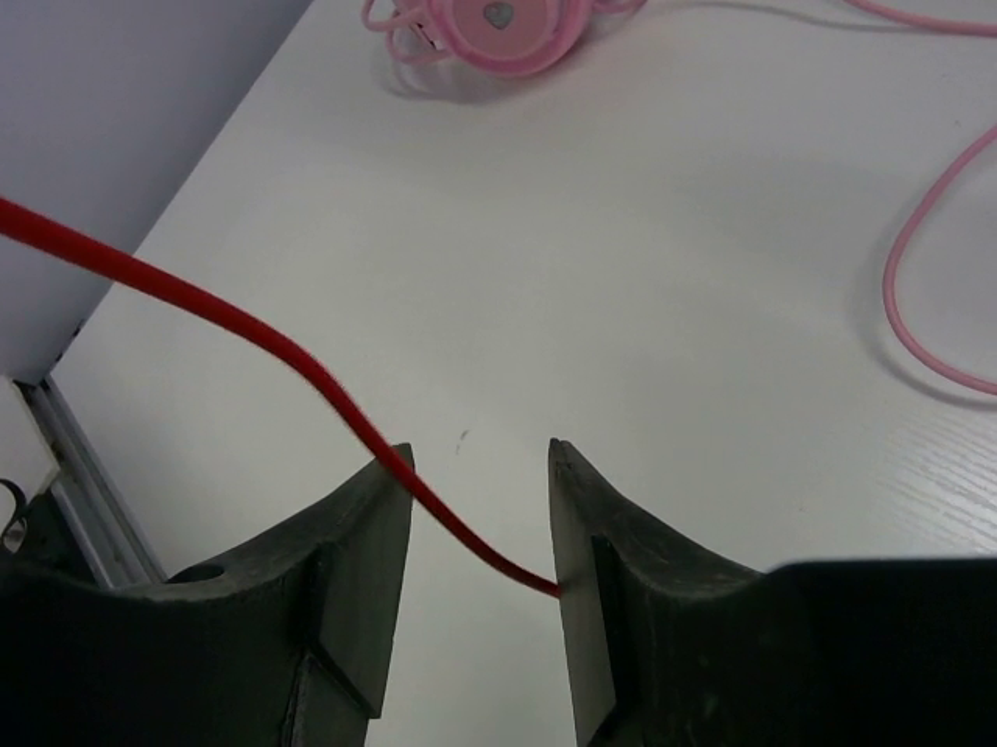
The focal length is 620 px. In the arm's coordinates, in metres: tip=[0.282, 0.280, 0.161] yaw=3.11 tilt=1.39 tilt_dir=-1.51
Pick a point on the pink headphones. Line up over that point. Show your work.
Pink headphones: pixel (507, 38)
Where the gripper would land: (645, 560)
Offset right in the image ≈ -0.029 m
Offset up in the image ≈ 0.289 m
Image right, in the arm's axes = (cos(yaw), sin(yaw)) = (cos(3.11), sin(3.11)) = (-1.000, 0.032)
Image up, in the arm's axes = (-sin(yaw), cos(yaw)) = (-0.032, -1.000)
Move = offset right * image right + offset up * image up = -0.029 * (-1.000, 0.032) + 0.289 * (-0.032, -1.000) = (0.020, -0.290) m
Goal = tip + move = (0.282, 0.280) + (0.020, -0.290) = (0.302, -0.010) m
Distance to move = sqrt(0.020^2 + (-0.290)^2) = 0.291 m
Lined up before the move (within 0.02 m)? 0.291 >= 0.02, so no
